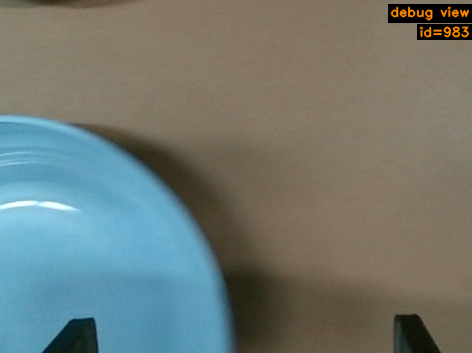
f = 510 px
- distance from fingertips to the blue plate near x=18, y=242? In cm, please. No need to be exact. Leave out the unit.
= 13
